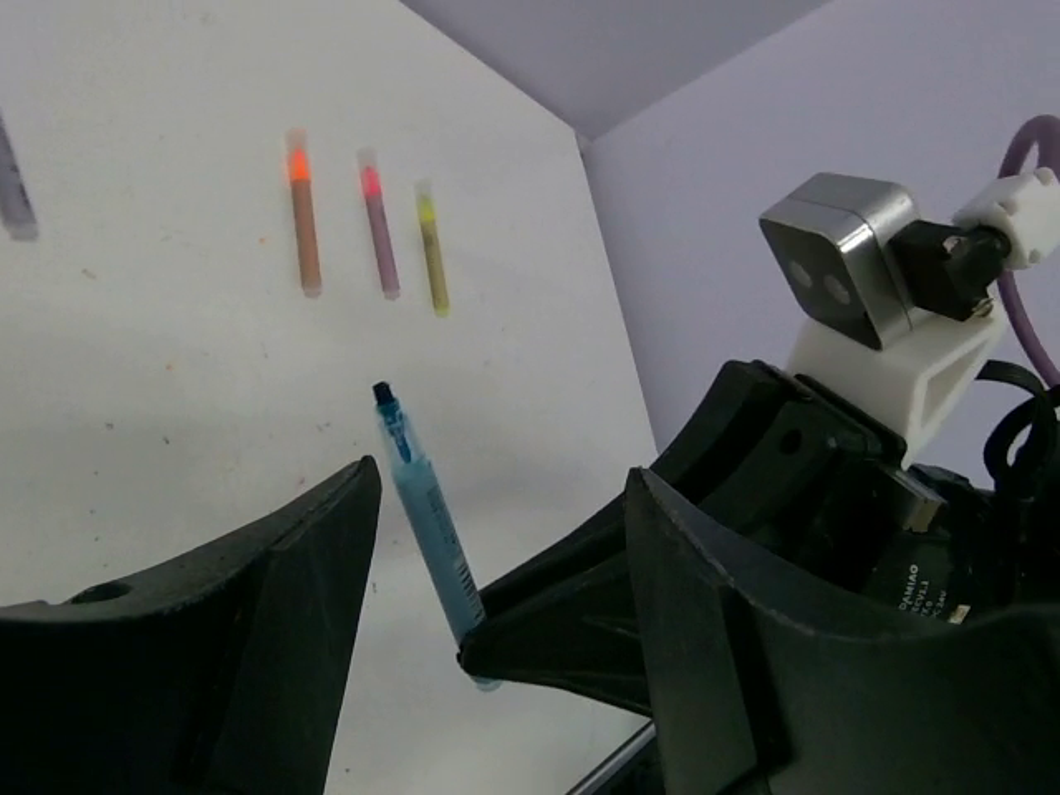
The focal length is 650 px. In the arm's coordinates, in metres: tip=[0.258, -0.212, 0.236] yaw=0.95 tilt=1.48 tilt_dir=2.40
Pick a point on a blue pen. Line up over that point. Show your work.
Blue pen: at (414, 476)
Spot straight below the gripper: (408, 507)
Offset right in the picture ≈ -0.001 m
Offset up in the picture ≈ 0.007 m
Picture right, in the arm's axes = (cos(yaw), sin(yaw)) = (cos(0.95), sin(0.95)) = (0.582, 0.813)
Picture up, in the arm's axes = (-sin(yaw), cos(yaw)) = (-0.813, 0.582)
Move = offset right * picture right + offset up * picture up = -0.001 * (0.582, 0.813) + 0.007 * (-0.813, 0.582) = (-0.006, 0.003) m
Target = tip + move = (0.258, -0.212) + (-0.006, 0.003) = (0.252, -0.209) m
Distance to move = sqrt((-0.006)^2 + 0.003^2) = 0.007 m
Lined up before the move (within 0.02 m)? 0.007 < 0.02, so yes
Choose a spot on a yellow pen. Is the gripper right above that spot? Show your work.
Yellow pen: at (424, 202)
Spot straight below the gripper: (408, 507)
Offset right in the picture ≈ 0.143 m
Offset up in the picture ≈ 0.360 m
Picture right, in the arm's axes = (cos(yaw), sin(yaw)) = (cos(0.95), sin(0.95)) = (0.582, 0.813)
Picture up, in the arm's axes = (-sin(yaw), cos(yaw)) = (-0.813, 0.582)
Move = offset right * picture right + offset up * picture up = 0.143 * (0.582, 0.813) + 0.360 * (-0.813, 0.582) = (-0.209, 0.326) m
Target = tip + move = (0.258, -0.212) + (-0.209, 0.326) = (0.049, 0.114) m
Distance to move = sqrt((-0.209)^2 + 0.326^2) = 0.387 m
Lined up (within 0.02 m)? 0.387 >= 0.02, so no
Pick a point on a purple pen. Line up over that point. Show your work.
Purple pen: at (366, 158)
Spot straight below the gripper: (408, 507)
Offset right in the picture ≈ 0.081 m, ignoring height (the point only appears left of the landing spot because of the viewpoint)
Offset up in the picture ≈ 0.356 m
Picture right, in the arm's axes = (cos(yaw), sin(yaw)) = (cos(0.95), sin(0.95)) = (0.582, 0.813)
Picture up, in the arm's axes = (-sin(yaw), cos(yaw)) = (-0.813, 0.582)
Move = offset right * picture right + offset up * picture up = 0.081 * (0.582, 0.813) + 0.356 * (-0.813, 0.582) = (-0.242, 0.273) m
Target = tip + move = (0.258, -0.212) + (-0.242, 0.273) = (0.016, 0.061) m
Distance to move = sqrt((-0.242)^2 + 0.273^2) = 0.365 m
Lined up before the move (within 0.02 m)? 0.365 >= 0.02, so no
